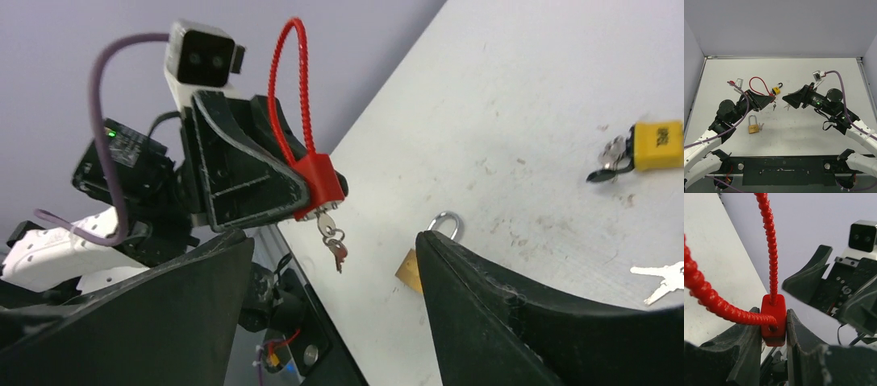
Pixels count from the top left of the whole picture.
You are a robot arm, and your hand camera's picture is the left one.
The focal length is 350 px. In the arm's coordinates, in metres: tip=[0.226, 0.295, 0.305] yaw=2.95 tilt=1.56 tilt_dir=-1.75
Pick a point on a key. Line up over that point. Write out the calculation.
Key: at (326, 224)
Going straight down, the gripper lands at: (557, 363)
Gap right in the image: about -0.050 m
Gap up in the image: about 0.051 m
Image right, in the arm's axes = (cos(yaw), sin(yaw)) = (cos(2.95), sin(2.95)) = (-0.982, 0.190)
Image up, in the arm's axes = (-sin(yaw), cos(yaw)) = (-0.190, -0.982)
Move = gap right * image right + gap up * image up = -0.050 * (-0.982, 0.190) + 0.051 * (-0.190, -0.982) = (0.039, -0.060) m
Target = tip + move = (0.226, 0.295) + (0.039, -0.060) = (0.265, 0.235) m
Length of the move = sqrt(0.039^2 + (-0.060)^2) = 0.072 m
Lined up already (within 0.02 m)? 0.072 >= 0.02, so no
